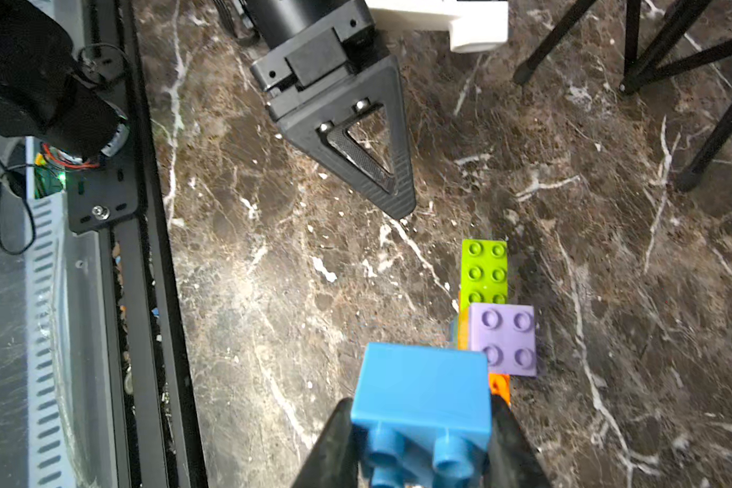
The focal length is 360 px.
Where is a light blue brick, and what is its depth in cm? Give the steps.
Pixel: (421, 401)
Edges: (351, 417), (490, 432)
Apparent span = sqrt((490 - 351)^2 + (432 - 417)^2) = 140 px
True span ≈ 3.1 cm
Depth = focal length * true span / apparent span = 360 * 3.1 / 140 = 8.0 cm
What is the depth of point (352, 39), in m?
0.177
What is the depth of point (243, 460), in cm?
30.1
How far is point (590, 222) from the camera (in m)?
0.359
